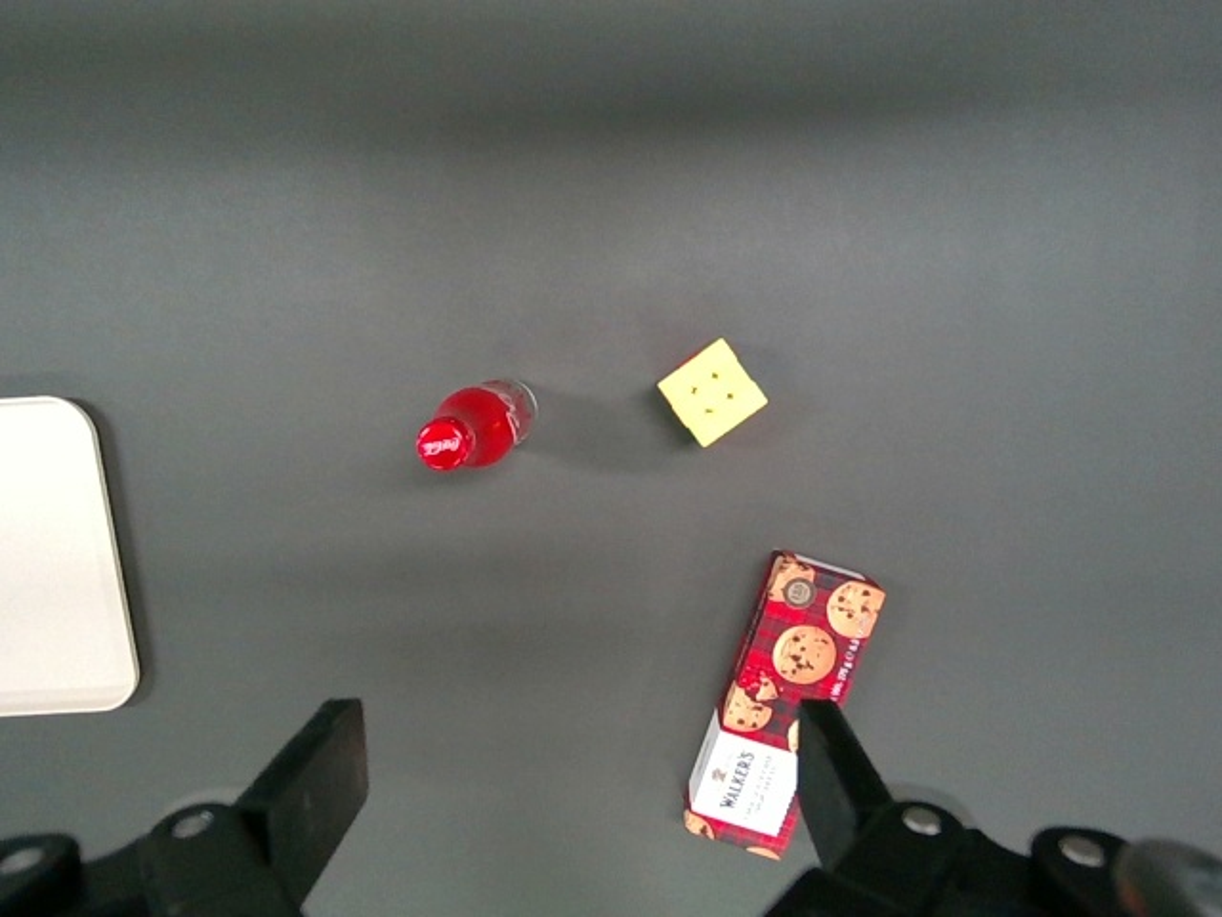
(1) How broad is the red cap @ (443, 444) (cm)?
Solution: Roughly 2.8 centimeters.
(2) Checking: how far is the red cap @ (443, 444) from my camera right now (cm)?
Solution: 39.6 centimeters from the camera.
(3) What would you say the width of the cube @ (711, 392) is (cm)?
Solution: Just about 5.6 centimeters.
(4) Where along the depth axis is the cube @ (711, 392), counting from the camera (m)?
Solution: Estimated at 0.515 meters.
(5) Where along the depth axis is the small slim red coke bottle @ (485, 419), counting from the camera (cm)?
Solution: About 43.3 centimeters.
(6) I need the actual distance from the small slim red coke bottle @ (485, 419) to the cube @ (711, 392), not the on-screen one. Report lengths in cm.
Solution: About 16.6 centimeters.
